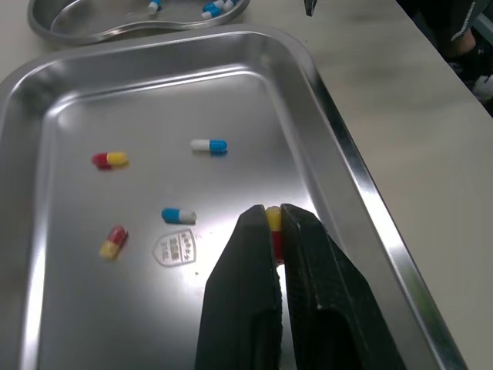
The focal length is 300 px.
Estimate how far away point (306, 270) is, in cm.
6.7
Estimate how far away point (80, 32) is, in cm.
24.8
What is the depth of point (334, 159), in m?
0.174
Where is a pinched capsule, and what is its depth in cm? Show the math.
Pixel: (112, 246)
Edge pixels: (105, 258), (123, 227)
Span in pixels = √((123 - 105)² + (258 - 227)²) = 36 px
Actual span ≈ 1.8 cm
Distance = focal length × actual span / span in pixels = 300 × 1.8 / 36 = 15.0 cm
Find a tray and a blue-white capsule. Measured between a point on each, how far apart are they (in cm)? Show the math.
Tray: at (65, 22), depth ≈ 25.1 cm
Blue-white capsule: at (172, 215), depth ≈ 17.1 cm
Offset in the image plane ≈ 18.8 cm
Depth offset = 25.1 - 17.1 = 8.0 cm
Distance = √(offset in the image plane² + depth offset²) = √(18.8² + 8.0²) = 20.4 cm
